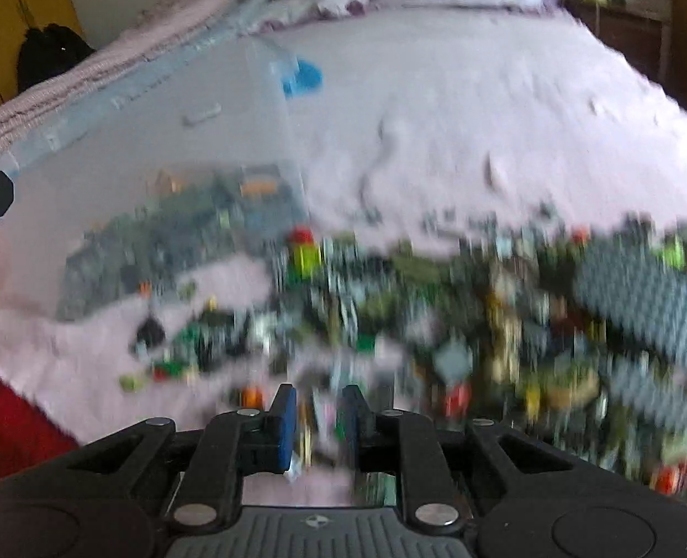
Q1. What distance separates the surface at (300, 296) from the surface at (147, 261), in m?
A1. 0.130 meters

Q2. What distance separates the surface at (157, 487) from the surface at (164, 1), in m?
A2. 2.311 meters

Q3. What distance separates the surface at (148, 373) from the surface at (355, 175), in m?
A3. 0.254 meters

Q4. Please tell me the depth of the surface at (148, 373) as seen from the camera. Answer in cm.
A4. 24.9 centimeters

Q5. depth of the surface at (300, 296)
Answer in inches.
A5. 10.5 inches

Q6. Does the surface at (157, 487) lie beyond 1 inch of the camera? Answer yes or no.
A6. yes

